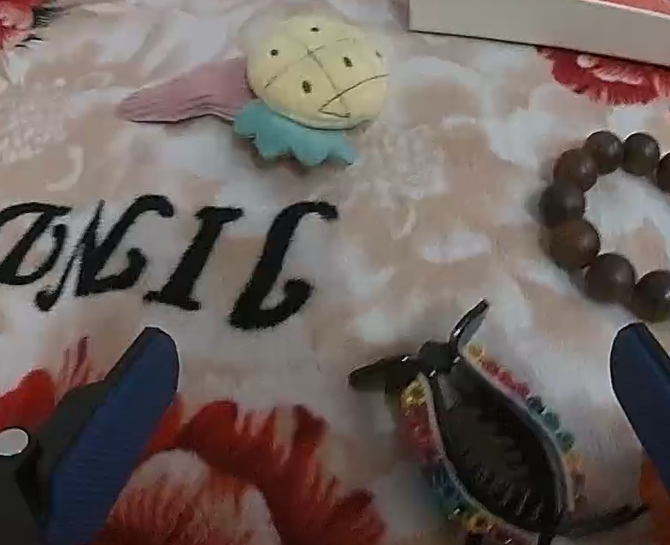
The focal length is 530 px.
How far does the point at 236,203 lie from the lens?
20.5 cm

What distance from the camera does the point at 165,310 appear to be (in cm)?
17.6

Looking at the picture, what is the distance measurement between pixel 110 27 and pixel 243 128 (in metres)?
0.169

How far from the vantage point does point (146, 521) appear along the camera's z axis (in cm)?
13.3

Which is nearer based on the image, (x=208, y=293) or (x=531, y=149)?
(x=208, y=293)

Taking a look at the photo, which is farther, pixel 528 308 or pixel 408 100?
pixel 408 100

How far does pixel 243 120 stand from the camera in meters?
0.200

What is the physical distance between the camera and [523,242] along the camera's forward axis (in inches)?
7.53

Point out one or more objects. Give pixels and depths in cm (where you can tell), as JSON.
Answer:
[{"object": "white tray", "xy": [623, 16], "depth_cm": 23.0}, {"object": "pineapple-shaped clip", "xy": [319, 83], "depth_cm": 19.7}, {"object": "wooden bead bracelet", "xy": [642, 224]}]

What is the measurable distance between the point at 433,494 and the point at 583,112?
19.5cm

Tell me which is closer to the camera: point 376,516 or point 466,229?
point 376,516

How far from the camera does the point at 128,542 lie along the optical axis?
0.424 feet

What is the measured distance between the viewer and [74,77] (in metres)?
0.259

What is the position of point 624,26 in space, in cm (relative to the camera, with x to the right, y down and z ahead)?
(15.9, -13.1, 23.5)

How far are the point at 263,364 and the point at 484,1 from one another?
0.213 m

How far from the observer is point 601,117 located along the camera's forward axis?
231 mm

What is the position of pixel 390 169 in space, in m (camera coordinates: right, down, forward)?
(0.023, -0.042, 0.214)

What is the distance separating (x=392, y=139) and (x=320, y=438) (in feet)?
0.437
